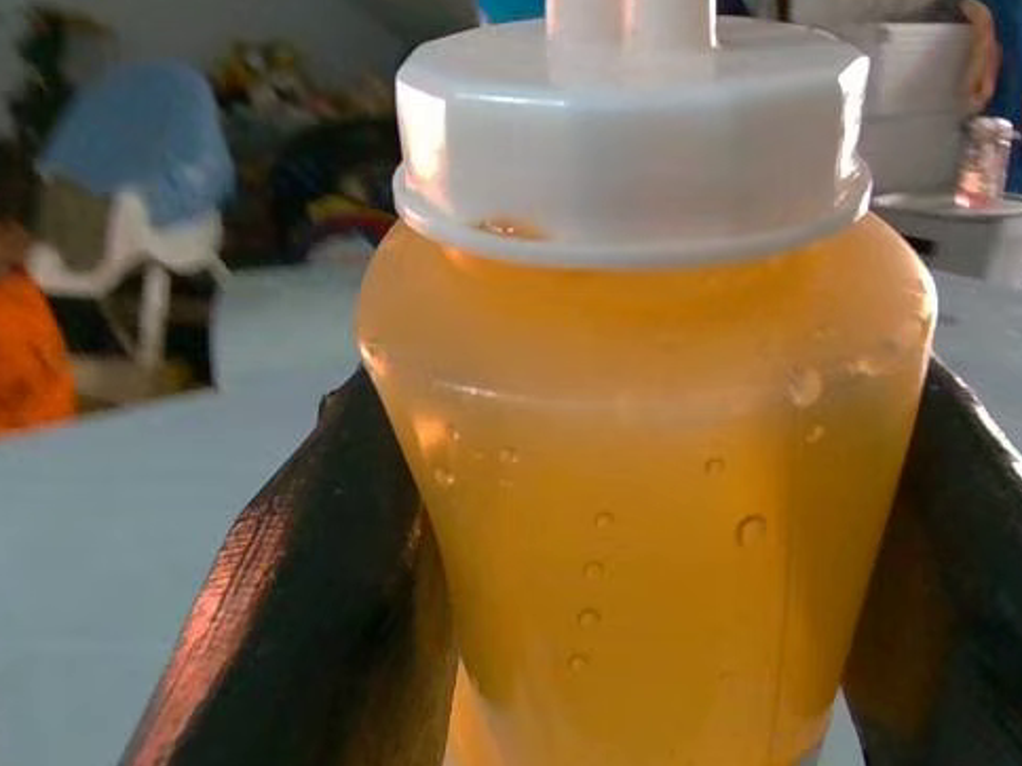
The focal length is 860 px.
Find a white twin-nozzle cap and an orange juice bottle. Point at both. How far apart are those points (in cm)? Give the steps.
White twin-nozzle cap: pixel (524, 165), depth: about 5.7 cm
Orange juice bottle: pixel (645, 418), depth: about 5.6 cm
Difference in the image plane: about 1.8 cm
Depth difference = 5.7 - 5.6 = 0.1 cm
Straight-line distance = sqrt(difference in the image plane^2 + depth difference^2) = sqrt(1.8^2 + 0.1^2) = 1.8 cm
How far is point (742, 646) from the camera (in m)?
0.065
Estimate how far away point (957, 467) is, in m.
0.063
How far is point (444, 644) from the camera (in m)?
0.069
